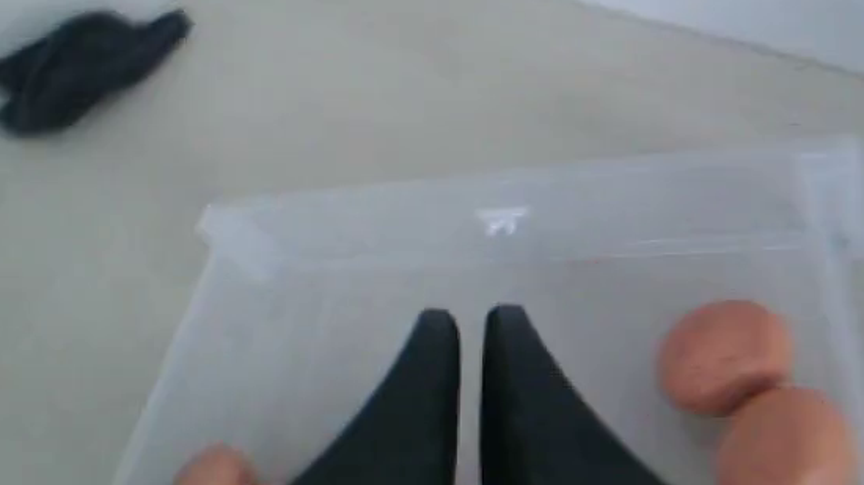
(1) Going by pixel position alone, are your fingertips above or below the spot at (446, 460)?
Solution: above
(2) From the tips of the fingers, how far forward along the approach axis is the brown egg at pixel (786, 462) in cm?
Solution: 11.4
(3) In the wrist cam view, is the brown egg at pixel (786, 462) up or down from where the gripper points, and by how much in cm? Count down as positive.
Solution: +12.2
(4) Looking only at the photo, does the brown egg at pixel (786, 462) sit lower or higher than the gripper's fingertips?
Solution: lower
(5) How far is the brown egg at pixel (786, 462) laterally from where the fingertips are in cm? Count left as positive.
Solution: -11.1
